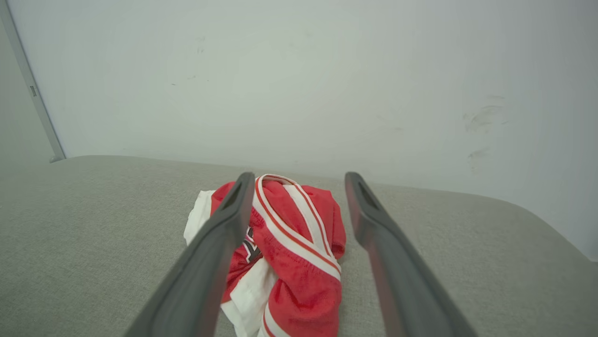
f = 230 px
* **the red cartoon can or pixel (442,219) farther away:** Not in view.
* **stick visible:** No.
